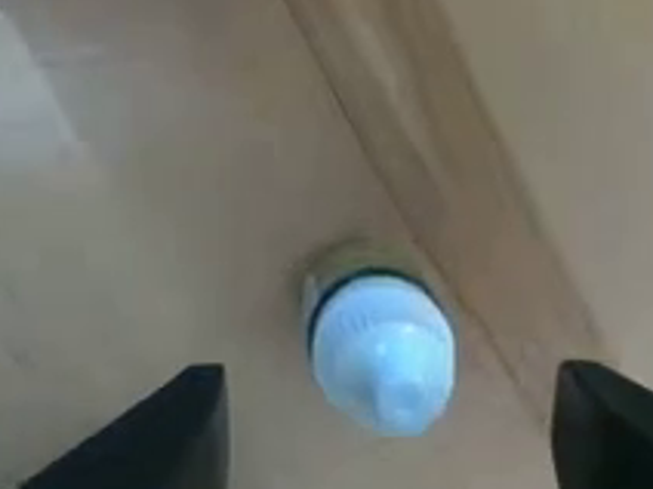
Input: Which is at a greater distance from the camera, the spot at pixel 7,238 or the tiny white-capped bottle @ 377,352?
Output: spot at pixel 7,238
Input: I need the actual distance from the spot at pixel 7,238 to the tiny white-capped bottle @ 377,352, not the on-screen one. (in cm) Leave out the unit.
Output: 6.7
Input: Along the viewing direction, how far away is the spot at pixel 460,425 (cm)? Leave out the unit.
Output: 16.1
Input: Can you estimate how far the spot at pixel 207,481 is from the spot at pixel 241,241 (cm)? Leave out the unit.
Output: 6.7
Input: Is the spot at pixel 519,232 out past 40 centimetres from the camera? Return a boolean.
Output: false
Input: camera distance: the spot at pixel 158,253 less than the spot at pixel 207,481? Return a boolean.
Output: false
Input: So how far is the spot at pixel 158,253 from the spot at pixel 519,232 (cm)? Leave out the unit.
Output: 5.6
Input: Measure the spot at pixel 380,392 to the spot at pixel 460,425, straight line. (in cm) Leave out the unit.
Output: 5.1
